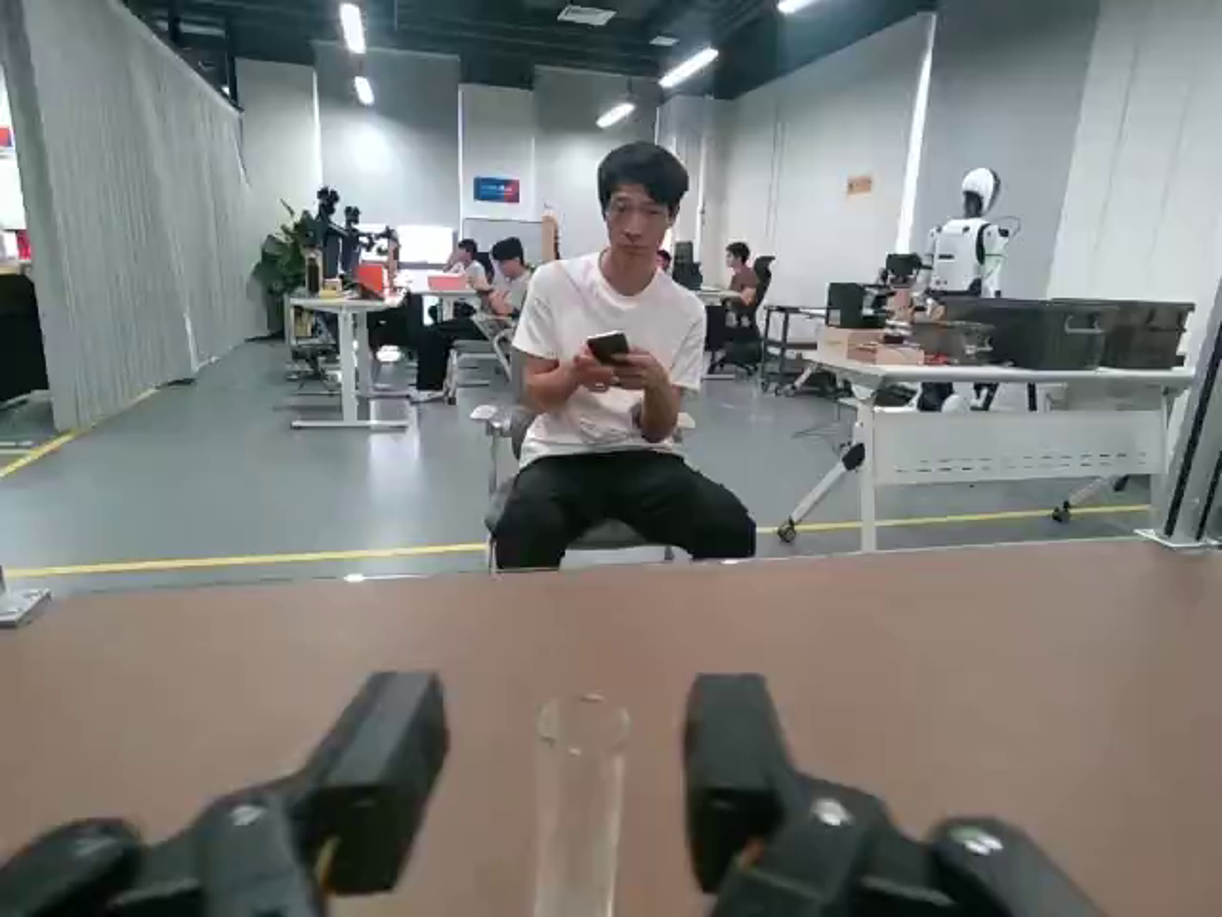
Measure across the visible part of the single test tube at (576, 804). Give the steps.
True size ≈ 1.7 cm
Edges: (537, 804), (623, 806)
Size in the image = √((623 − 537)² + (806 − 804)²) = 86 px
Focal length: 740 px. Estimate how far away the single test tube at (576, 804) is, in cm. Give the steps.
Distance from the camera = focal length × true size / size in the image = 740 × 1.7 / 86 = 14.6 cm
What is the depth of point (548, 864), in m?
0.15
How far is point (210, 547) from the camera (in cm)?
256.3
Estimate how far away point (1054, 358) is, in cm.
247.7
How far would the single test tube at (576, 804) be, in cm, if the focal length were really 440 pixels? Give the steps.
Distance from the camera = focal length × true size / size in the image = 440 × 1.7 / 86 = 8.7 cm
